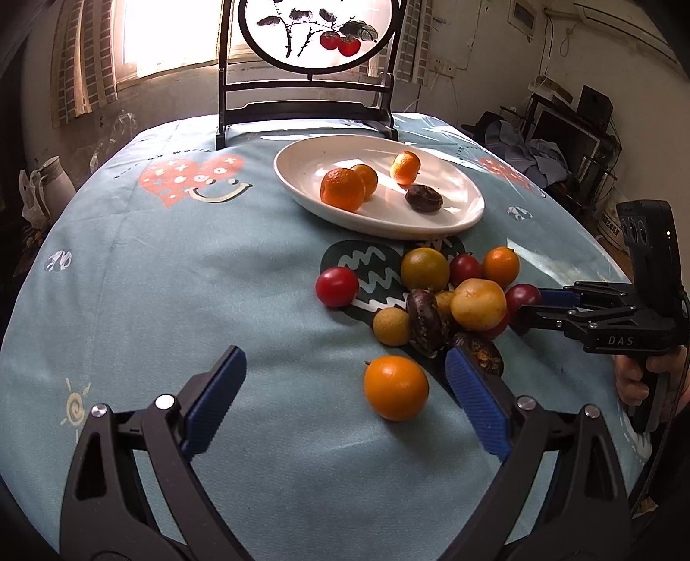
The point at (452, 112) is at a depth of 1.141 m.
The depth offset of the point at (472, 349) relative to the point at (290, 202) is -0.124 m.
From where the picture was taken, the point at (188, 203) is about 0.248 m away.
